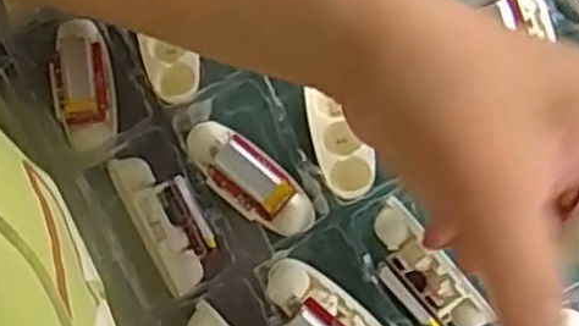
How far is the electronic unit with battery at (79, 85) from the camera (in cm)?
35.7
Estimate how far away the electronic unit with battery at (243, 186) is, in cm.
34.9
